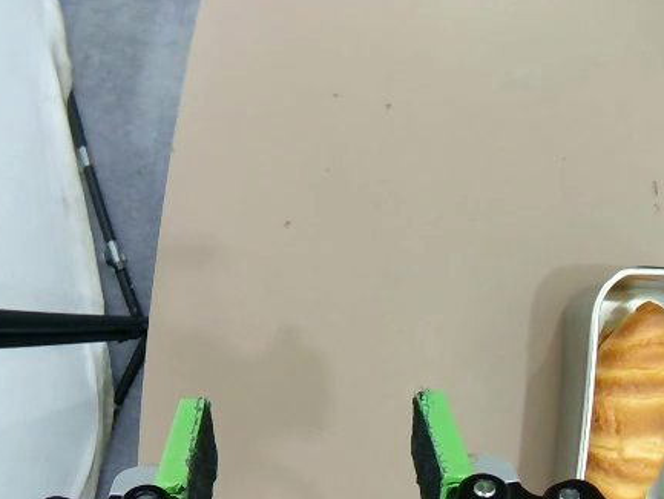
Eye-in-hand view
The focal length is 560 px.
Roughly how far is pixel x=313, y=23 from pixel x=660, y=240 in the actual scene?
About 27.2cm
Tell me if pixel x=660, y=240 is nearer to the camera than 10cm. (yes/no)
No
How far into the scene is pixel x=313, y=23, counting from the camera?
About 34.3cm
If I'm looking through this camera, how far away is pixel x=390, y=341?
About 32.1cm
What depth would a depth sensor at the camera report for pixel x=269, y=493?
About 30.9cm
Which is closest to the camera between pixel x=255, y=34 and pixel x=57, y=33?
Pixel x=255, y=34
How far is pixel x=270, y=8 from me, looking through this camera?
About 34.4cm
